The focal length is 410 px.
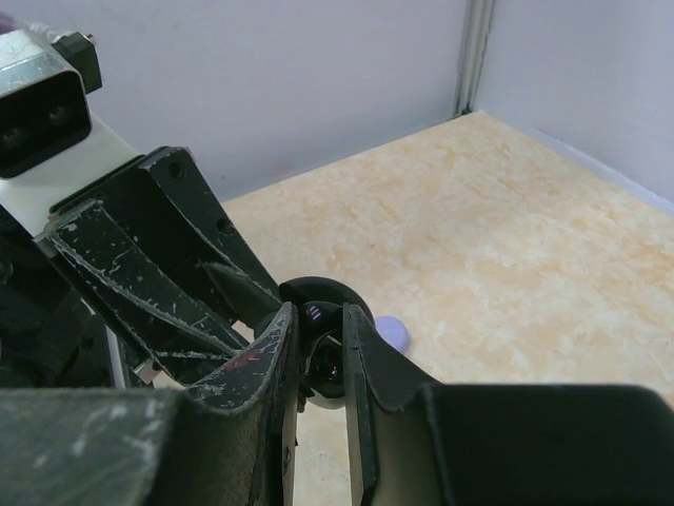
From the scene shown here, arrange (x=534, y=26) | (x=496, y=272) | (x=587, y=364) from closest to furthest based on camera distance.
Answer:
(x=587, y=364), (x=496, y=272), (x=534, y=26)

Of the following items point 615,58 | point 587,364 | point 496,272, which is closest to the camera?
point 587,364

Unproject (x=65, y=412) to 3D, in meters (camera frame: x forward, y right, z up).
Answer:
(0.032, -0.021, -0.012)

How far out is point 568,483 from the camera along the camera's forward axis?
0.030 m

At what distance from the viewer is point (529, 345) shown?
0.450 m

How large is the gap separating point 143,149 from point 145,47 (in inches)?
5.68

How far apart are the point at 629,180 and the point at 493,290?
1.075ft

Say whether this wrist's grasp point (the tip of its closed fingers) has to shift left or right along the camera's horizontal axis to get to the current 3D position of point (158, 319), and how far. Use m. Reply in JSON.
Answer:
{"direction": "left", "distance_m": 0.079}

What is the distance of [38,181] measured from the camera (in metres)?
0.169

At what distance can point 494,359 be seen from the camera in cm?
44.0

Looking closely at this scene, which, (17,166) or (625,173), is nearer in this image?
(17,166)

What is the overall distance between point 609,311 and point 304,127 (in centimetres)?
53.8

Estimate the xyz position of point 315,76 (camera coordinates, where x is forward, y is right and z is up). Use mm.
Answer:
(681, -36, 298)

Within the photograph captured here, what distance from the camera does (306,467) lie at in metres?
0.377

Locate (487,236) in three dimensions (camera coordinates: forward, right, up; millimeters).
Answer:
(572, 208, 27)

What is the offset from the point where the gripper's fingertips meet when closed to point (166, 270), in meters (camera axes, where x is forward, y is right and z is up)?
(0.049, -0.078, 0.013)

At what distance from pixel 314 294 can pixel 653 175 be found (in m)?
0.656

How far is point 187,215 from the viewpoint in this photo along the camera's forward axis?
0.603 feet

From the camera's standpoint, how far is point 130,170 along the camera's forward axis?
0.179m

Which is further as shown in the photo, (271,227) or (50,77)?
(271,227)

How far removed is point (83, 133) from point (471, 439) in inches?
7.77

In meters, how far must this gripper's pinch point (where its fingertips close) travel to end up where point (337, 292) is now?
0.013

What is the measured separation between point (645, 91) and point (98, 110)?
75.4 centimetres

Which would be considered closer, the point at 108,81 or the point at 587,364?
the point at 587,364

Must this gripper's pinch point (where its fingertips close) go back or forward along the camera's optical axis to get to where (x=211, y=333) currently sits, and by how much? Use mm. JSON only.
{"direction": "forward", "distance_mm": 21}

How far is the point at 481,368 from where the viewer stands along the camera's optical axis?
17.10 inches

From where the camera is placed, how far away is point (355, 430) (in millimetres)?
84
